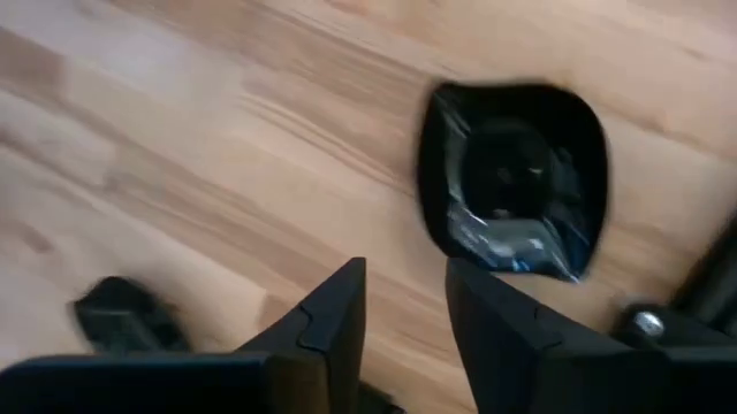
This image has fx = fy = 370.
the black dish @ [513, 178] distance from viewpoint (centimeters) = 17
the black dish @ [513, 178] ↔ the spot at pixel [371, 33] distance (centimeters) = 11
farther target (the spot at pixel [540, 194], the spot at pixel [153, 300]) = spot at pixel [153, 300]
depth to the spot at pixel [628, 47] (centimeters) = 17
more remote of the spot at pixel [479, 175] and the spot at pixel [158, 22] = spot at pixel [158, 22]
point-to-point distance the spot at pixel [158, 22]–the spot at pixel [501, 158] (centimeters) = 23
the spot at pixel [501, 158] z distance from camera (centimeters) = 18
